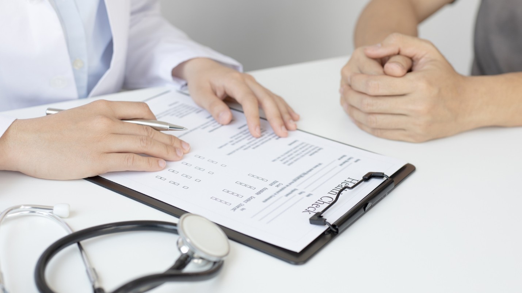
Prompt: Between the clipboard clip at (319,214) and the silver pen, which is further from where the shot was taken? Reply in plain English.
Response: the silver pen

Prompt: Longest side of the stethoscope chest piece — how long? Round it. Reply in plain English.
Response: Maybe 4cm.

Prompt: The stethoscope chest piece or the white paper form: which one is nearer the camera? Reply in plain English.
Response: The stethoscope chest piece is nearer.

Prompt: I'd like the real length of the silver pen, please. Round it. Reply in plain English.
Response: It's 13cm long.

